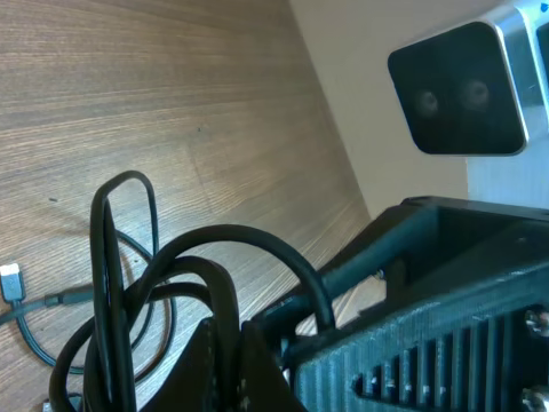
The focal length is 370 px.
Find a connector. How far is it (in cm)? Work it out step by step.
Location: (9, 274)
Opposite edges: (8, 265), (14, 301)
Span in pixels = √((14 - 8)² + (301 - 265)²) = 36 px
Actual span ≈ 2.8 cm
Distance = focal length × actual span / span in pixels = 370 × 2.8 / 36 = 28.8 cm
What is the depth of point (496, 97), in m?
0.107
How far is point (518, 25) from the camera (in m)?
0.097
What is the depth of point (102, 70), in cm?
38.7
